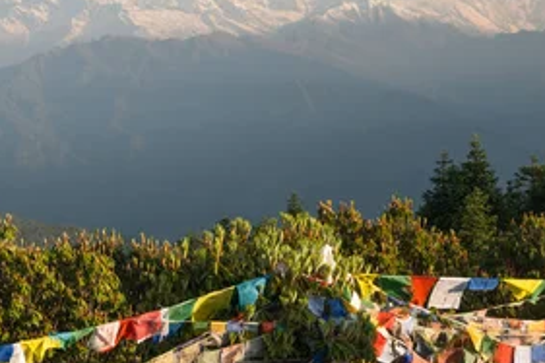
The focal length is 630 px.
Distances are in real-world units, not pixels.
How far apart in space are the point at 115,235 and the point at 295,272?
3.51 m

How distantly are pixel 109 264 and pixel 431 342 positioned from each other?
4.44 metres

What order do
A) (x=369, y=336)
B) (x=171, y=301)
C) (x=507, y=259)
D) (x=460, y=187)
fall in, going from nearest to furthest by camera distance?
(x=369, y=336), (x=171, y=301), (x=507, y=259), (x=460, y=187)

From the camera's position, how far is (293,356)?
24.5 feet

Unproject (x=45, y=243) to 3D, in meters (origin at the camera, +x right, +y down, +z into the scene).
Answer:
(-3.69, 1.01, 10.14)

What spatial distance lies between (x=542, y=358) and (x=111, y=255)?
19.9ft

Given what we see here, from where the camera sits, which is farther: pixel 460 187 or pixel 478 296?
pixel 460 187

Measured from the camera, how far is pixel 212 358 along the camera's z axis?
280 inches

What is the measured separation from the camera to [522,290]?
30.3ft

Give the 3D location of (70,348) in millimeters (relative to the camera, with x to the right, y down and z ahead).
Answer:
(-2490, 2049, 7773)

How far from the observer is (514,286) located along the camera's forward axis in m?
9.07

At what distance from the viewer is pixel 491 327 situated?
8340mm

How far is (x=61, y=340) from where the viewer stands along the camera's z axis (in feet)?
20.1

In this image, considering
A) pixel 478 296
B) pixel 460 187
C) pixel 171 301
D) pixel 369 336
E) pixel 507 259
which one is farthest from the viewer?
pixel 460 187

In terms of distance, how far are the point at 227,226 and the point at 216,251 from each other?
1400 mm

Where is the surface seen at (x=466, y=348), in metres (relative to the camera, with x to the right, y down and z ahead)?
(2.30, 1.99, 7.83)

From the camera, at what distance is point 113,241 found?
32.3 feet

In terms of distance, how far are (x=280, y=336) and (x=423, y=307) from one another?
216 centimetres

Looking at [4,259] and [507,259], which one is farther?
[507,259]

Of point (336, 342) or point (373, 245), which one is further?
point (373, 245)

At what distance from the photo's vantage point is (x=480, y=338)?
305 inches

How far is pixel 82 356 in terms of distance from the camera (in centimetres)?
776

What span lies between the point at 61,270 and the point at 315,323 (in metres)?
3.85
